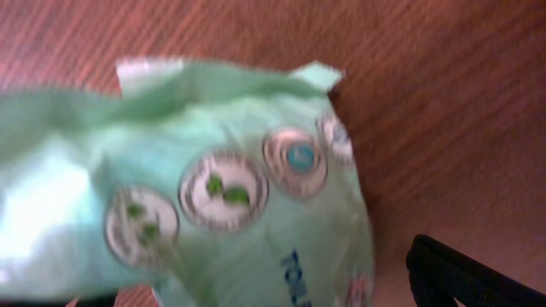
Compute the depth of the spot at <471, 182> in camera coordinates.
4 inches.

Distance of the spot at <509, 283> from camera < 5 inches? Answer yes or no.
Yes.

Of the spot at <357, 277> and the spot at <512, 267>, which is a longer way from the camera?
The spot at <512, 267>.

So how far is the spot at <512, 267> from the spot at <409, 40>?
5 inches.

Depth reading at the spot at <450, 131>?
4 inches.

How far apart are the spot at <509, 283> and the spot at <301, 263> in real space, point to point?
2 inches.

